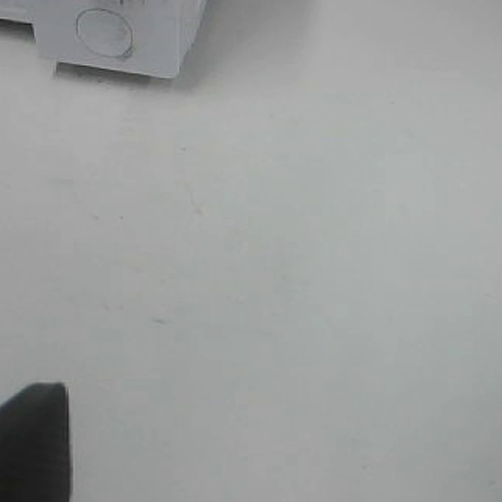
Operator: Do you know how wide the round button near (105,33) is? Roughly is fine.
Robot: 4 cm
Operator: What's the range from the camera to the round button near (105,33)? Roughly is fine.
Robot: 49 cm
